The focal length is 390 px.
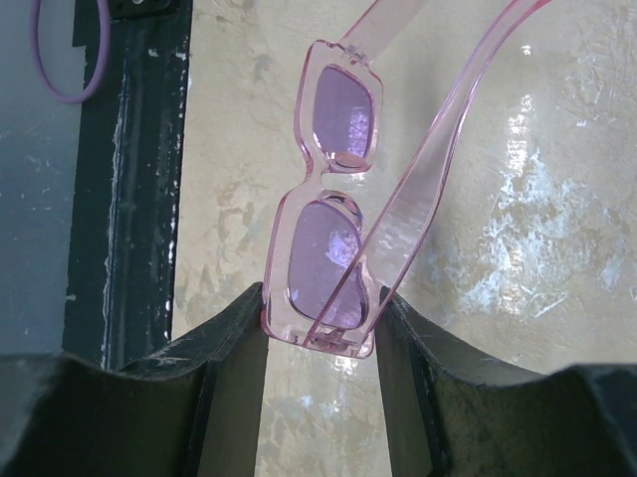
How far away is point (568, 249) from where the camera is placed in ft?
0.775

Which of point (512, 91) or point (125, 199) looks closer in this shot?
point (512, 91)

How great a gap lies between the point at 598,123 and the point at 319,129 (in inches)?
7.15

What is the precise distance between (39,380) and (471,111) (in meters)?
0.274

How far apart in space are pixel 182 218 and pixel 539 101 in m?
0.277

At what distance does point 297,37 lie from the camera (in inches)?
11.90

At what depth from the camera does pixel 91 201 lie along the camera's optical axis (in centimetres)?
35.0

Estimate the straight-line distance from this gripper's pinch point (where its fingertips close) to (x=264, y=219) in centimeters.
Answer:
16.5

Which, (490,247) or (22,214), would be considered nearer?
(490,247)

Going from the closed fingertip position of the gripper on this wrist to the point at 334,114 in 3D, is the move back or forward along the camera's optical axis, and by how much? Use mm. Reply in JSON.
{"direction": "forward", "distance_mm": 28}

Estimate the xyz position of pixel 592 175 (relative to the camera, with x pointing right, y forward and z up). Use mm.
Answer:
(161, 234, 42)

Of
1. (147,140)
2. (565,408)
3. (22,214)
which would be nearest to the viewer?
(565,408)

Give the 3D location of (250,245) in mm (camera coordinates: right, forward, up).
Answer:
(-59, 306, -1)

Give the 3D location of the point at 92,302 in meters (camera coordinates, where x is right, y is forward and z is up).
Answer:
(-0.208, 0.344, -0.051)

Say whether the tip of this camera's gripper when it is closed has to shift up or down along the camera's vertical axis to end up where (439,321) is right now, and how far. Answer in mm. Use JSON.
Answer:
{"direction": "down", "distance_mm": 33}

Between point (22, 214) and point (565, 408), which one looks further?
point (22, 214)

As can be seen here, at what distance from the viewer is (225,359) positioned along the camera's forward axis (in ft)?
0.267

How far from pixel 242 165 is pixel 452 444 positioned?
0.281m

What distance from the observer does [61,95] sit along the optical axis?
0.363 m

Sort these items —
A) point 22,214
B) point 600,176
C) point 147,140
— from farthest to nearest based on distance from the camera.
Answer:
point 22,214
point 147,140
point 600,176

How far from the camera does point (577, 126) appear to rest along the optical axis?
0.238m

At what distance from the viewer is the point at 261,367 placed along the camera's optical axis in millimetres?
124

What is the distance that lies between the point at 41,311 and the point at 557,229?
43.4 cm

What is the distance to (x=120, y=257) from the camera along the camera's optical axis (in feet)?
1.117

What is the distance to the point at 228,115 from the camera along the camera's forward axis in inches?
12.53

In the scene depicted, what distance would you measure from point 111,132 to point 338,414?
306mm

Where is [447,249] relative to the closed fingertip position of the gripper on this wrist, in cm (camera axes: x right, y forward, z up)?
(8.1, 11.0, 1.4)
